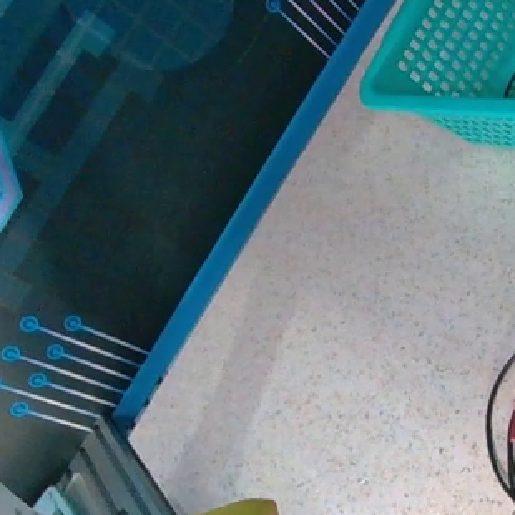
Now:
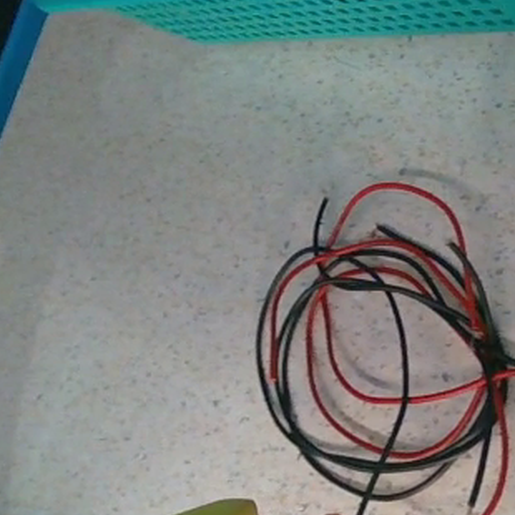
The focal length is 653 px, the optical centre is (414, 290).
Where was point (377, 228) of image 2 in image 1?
out of view
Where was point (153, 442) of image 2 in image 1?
[377, 472]
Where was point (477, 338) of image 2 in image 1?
out of view
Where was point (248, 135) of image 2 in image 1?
[504, 226]
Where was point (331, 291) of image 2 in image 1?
out of view
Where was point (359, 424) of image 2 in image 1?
out of view
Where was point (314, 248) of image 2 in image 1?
out of view
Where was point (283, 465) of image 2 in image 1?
out of view
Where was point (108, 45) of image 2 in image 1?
[385, 132]
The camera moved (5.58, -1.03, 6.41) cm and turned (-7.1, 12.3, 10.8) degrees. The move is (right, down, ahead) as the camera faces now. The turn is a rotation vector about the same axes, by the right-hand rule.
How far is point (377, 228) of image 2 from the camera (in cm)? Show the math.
Same point in image 1: out of view, so can't triangulate
Depth by eye ≈ 35.8 cm
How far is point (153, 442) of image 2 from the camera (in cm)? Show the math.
Same point in image 1: (377, 472)
Lens distortion: small
Without the rotation = (377, 472) rotated by (7.1, -12.3, -10.8) degrees = (264, 409)
Parallax in x = 264 - 153 = 111 px
Pixels from centre = 264 - 414 = -150 px
Depth = (focal length × move right - pixels from centre × move ahead) / parallax = (653 × 5.58 - (-150) × 6.41) / 111 = (3643.74 - (-961.5)) / 111 = 4605.24 / 111 = 41.5 cm
